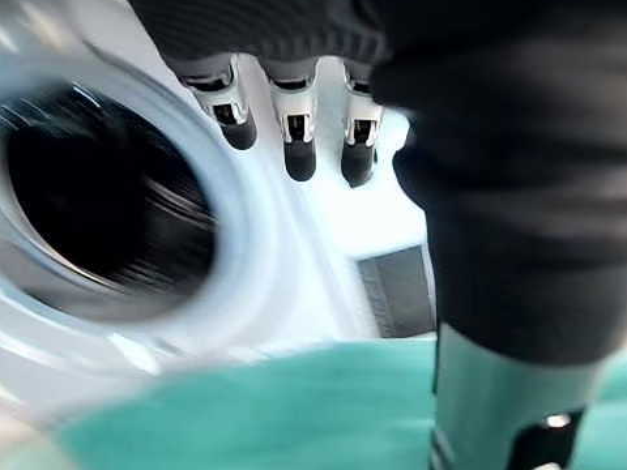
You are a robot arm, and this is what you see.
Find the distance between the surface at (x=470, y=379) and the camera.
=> Approximately 0.079 m.
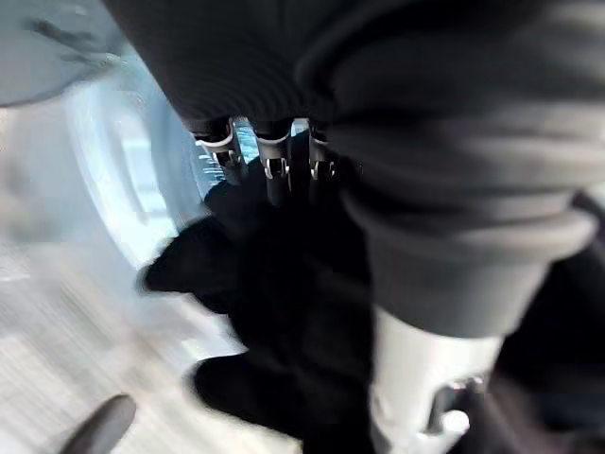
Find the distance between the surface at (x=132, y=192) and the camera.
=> Approximately 0.344 m.
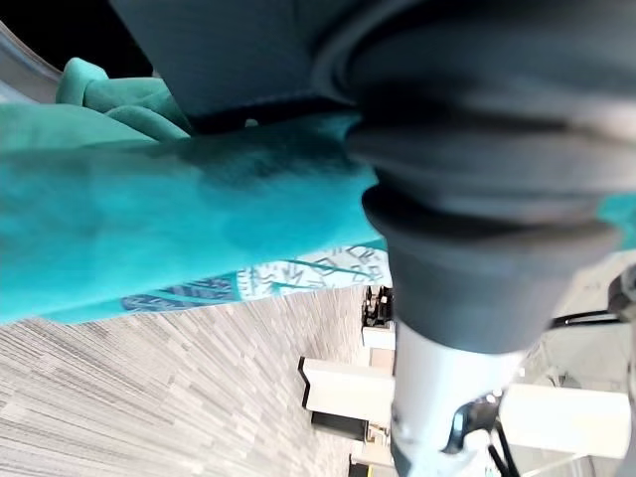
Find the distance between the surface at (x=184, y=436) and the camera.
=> Approximately 1.149 m.
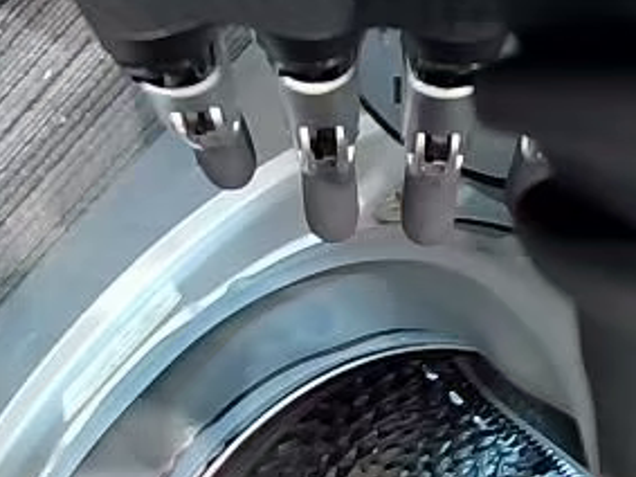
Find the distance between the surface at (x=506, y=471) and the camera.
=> Approximately 0.594 m.
